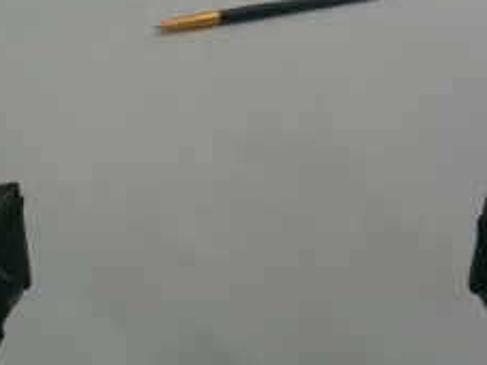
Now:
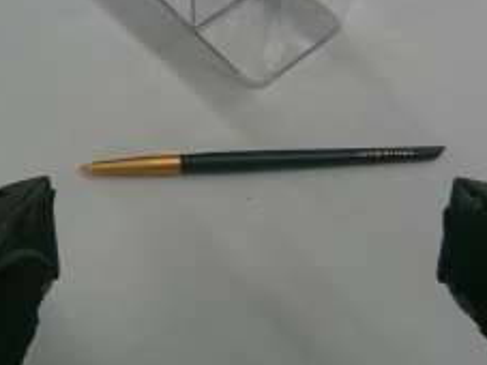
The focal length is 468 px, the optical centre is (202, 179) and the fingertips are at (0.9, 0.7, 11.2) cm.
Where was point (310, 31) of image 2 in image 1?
out of view
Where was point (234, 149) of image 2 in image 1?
[254, 4]
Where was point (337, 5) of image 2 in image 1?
out of view
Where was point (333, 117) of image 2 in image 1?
out of view
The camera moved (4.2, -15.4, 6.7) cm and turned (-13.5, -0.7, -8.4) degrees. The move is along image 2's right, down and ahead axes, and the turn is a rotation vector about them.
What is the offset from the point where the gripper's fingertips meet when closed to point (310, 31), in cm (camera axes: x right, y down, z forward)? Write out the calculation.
In image 1: out of view, so can't triangulate
Depth by eye: about 20.5 cm
Right of the camera = (x - centre x) * depth / focal length = (310 - 202) * 20.5 / 468 = 4.7 cm
Down from the camera = (y - centre y) * depth / focal length = (31 - 179) * 20.5 / 468 = -6.5 cm
Offset = (right, down, depth) - fingertips = (4.7, -6.5, 20.5) - (0.9, 0.7, 11.2) = (3.8, -7.2, 9.3) cm
Between the fingers? no
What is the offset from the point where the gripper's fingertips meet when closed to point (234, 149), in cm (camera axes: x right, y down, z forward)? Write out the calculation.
In image 1: (254, 4)
Lens distortion: small
Corrected for the turn = (254, 4) rotated by (13.5, 0.7, 8.4) degrees = (304, -125)
Parallax in y = -125 - 149 = -274 px
Pixels from centre = -125 - 179 = -304 px
Depth = (focal length * move down - pixels from centre * move ahead) / parallax = (468 * (-15.4) - (-304) * 6.7) / (-274) = (-7207.2 - (-2036.8)) / (-274) = -5170.4 / (-274) = 18.9 cm
Right of the camera = (x - centre x) * depth / focal length = (234 - 202) * 18.9 / 468 = 1.3 cm
Down from the camera = (y - centre y) * depth / focal length = (149 - 179) * 18.9 / 468 = -1.2 cm
Offset = (right, down, depth) - fingertips = (1.3, -1.2, 18.9) - (0.9, 0.7, 11.2) = (0.4, -1.9, 7.7) cm
Between the fingers? no
